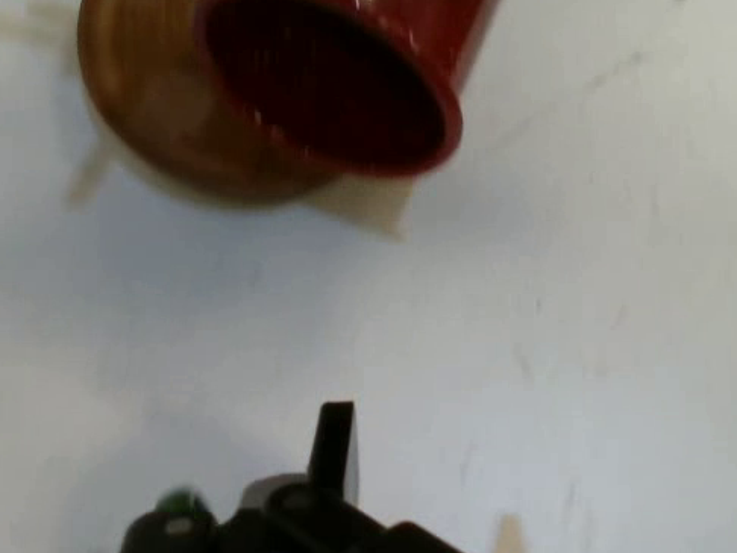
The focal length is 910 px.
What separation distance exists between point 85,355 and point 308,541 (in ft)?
0.91

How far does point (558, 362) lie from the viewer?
37.3cm

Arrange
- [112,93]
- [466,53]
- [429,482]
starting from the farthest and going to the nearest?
[112,93] > [429,482] > [466,53]

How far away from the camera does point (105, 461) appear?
36.3 cm

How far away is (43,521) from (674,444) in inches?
9.67

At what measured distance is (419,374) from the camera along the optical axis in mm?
372

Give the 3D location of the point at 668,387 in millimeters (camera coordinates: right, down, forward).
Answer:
(121, 45, 369)

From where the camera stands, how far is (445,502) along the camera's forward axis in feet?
1.17

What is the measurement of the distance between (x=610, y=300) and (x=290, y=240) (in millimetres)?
137

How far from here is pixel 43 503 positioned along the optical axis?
14.09 inches

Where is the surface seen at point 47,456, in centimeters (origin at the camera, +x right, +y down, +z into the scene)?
(-12.5, 7.0, 36.3)

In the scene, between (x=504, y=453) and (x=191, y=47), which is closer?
(x=504, y=453)

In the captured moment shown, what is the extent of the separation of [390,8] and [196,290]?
15.8 centimetres

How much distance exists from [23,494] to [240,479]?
0.271ft

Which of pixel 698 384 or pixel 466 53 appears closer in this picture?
pixel 466 53

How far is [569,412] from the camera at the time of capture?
0.37m

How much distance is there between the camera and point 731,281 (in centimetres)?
38.3

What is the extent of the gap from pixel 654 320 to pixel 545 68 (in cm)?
12.4

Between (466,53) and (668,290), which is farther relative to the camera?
(668,290)

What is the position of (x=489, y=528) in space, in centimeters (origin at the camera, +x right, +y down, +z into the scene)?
(4.6, 9.7, 35.3)

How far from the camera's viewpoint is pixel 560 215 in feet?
1.29

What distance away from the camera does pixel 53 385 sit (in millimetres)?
372

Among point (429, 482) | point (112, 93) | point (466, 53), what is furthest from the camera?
point (112, 93)
